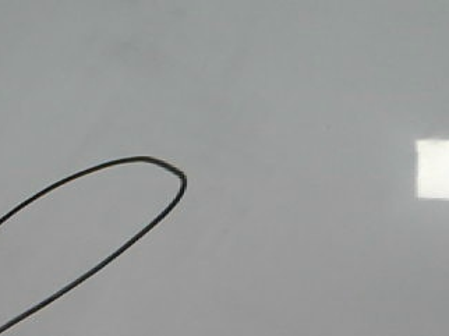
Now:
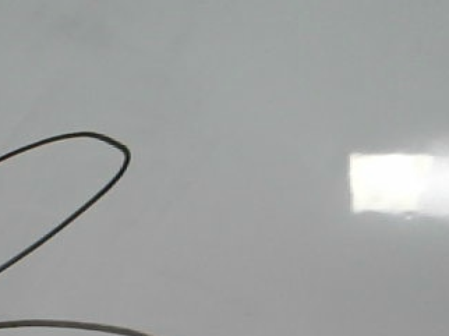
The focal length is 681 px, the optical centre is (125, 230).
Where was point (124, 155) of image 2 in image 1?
[181, 181]
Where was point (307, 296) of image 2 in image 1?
[364, 327]
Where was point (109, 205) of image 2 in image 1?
[166, 231]
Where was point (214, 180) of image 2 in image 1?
[269, 207]
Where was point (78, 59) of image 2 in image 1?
[135, 83]
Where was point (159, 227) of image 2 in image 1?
[215, 254]
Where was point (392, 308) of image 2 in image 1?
out of view
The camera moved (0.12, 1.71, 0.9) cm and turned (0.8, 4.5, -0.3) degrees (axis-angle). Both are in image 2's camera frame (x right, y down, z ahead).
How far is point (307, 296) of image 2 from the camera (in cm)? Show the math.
Match in image 1: (364, 327)
Lens distortion: small
Without the rotation = (364, 327) rotated by (-0.8, -4.5, 0.3) degrees = (305, 335)
Disparity in y = 335 − 296 = 39 px
Pixels from centre = 335 − 230 = 105 px
Depth = (focal length × move down − pixels from centre × move ahead) / disparity = (681 × 1.71 − 105 × 0.9) / 39 = (1164.51 − 94.5) / 39 = 1070.01 / 39 = 27.4 cm
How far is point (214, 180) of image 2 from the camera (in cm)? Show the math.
Match in image 1: (269, 207)
Lens distortion: small
Without the rotation = (269, 207) rotated by (-0.8, -4.5, 0.3) degrees = (214, 217)
Disparity in y = 217 − 180 = 37 px
Pixels from centre = 217 − 230 = -13 px
Depth = (focal length × move down − pixels from centre × move ahead) / disparity = (681 × 1.71 − (-13) × 0.9) / 37 = (1164.51 − (-11.7)) / 37 = 1176.21 / 37 = 31.8 cm
